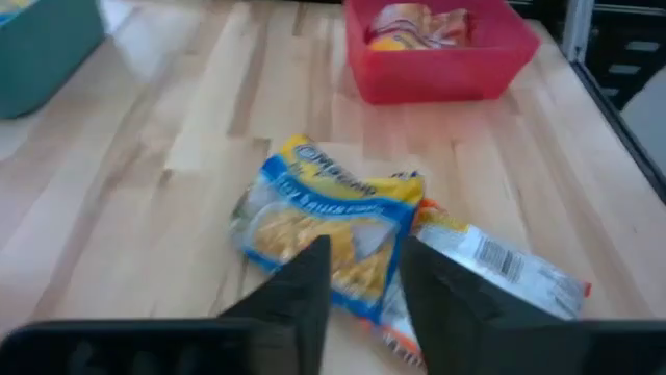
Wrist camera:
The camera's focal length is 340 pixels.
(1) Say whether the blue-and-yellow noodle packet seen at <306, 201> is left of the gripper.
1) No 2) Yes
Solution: 2
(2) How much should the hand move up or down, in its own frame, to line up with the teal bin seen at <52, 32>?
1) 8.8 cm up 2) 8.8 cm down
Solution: 1
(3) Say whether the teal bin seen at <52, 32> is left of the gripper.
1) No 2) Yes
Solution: 2
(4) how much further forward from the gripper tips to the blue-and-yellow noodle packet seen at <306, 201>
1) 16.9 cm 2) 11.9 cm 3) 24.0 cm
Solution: 2
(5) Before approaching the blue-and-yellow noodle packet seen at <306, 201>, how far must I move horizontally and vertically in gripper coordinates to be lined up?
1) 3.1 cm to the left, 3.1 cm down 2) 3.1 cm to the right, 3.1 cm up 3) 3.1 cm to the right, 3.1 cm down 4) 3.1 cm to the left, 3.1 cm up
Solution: 1
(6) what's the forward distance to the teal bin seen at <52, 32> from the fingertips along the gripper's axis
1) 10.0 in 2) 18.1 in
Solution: 1
